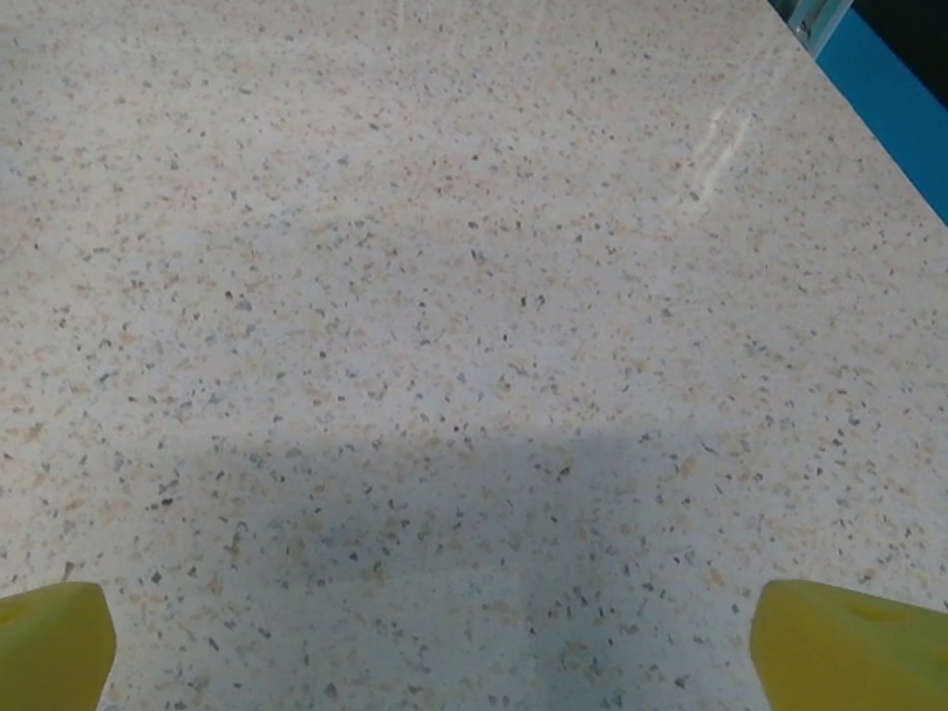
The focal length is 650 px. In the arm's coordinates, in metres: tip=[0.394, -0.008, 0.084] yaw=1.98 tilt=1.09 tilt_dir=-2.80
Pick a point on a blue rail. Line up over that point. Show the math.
Blue rail: at (882, 87)
Spot straight below the gripper: (391, 702)
Error right in the picture ≈ 0.280 m
Error up in the picture ≈ 0.331 m
Picture right, in the arm's axes = (cos(yaw), sin(yaw)) = (cos(1.98), sin(1.98)) = (-0.398, 0.917)
Picture up, in the arm's axes = (-sin(yaw), cos(yaw)) = (-0.917, -0.398)
Move = error right × picture right + error up × picture up = 0.280 × (-0.398, 0.917) + 0.331 × (-0.917, -0.398) = (-0.415, 0.125) m
Target = tip + move = (0.394, -0.008) + (-0.415, 0.125) = (-0.021, 0.117) m
Distance to move = √((-0.415)² + 0.125²) = 0.433 m
Lined up to begin with (within 0.02 m)? 0.433 ≥ 0.02, so no
